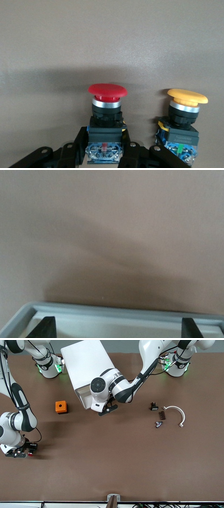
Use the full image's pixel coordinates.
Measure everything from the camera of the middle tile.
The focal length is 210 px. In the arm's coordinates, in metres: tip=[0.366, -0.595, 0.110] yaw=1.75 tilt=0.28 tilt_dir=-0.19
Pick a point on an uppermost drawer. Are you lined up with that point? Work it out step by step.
Uppermost drawer: pixel (130, 321)
Going straight down, the gripper lands at: (133, 265)
Offset right in the picture ≈ -0.002 m
Offset up in the picture ≈ -0.072 m
Picture right, in the arm's axes = (cos(yaw), sin(yaw)) = (cos(1.75), sin(1.75)) = (-0.178, 0.984)
Picture up, in the arm's axes = (-sin(yaw), cos(yaw)) = (-0.984, -0.178)
Move = offset right · picture right + offset up · picture up = -0.002 · (-0.178, 0.984) + (-0.072) · (-0.984, -0.178) = (0.071, 0.011) m
Target = tip + move = (0.366, -0.595) + (0.071, 0.011) = (0.437, -0.584) m
Length of the move = √(0.071² + 0.011²) = 0.072 m
Lined up (within 0.02 m)? 0.072 ≥ 0.02, so no
